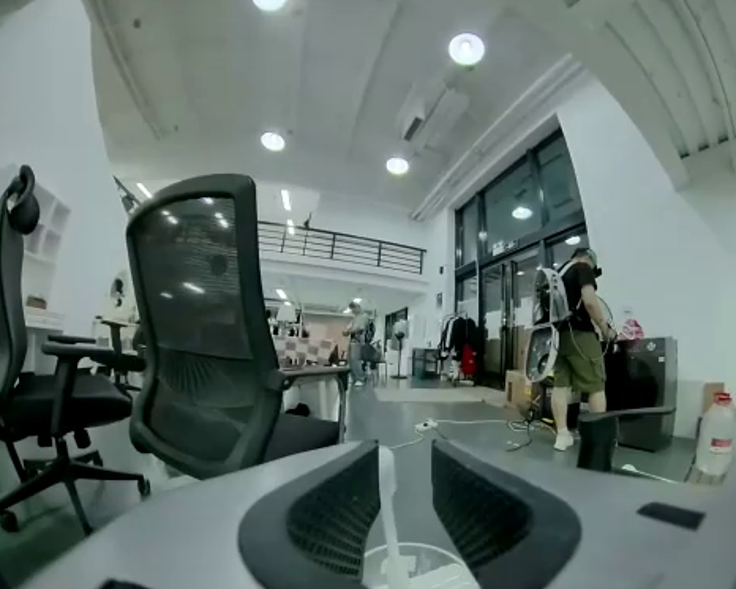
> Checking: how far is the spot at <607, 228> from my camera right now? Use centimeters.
Around 193.4 centimeters.
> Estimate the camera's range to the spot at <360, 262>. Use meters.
Around 6.315 meters.
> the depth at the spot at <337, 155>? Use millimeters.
Around 5919 millimeters.
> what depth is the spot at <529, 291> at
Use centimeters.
Around 345.6 centimeters.
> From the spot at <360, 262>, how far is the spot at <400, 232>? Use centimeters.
Around 157.1 centimeters.
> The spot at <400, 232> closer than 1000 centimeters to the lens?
Yep.
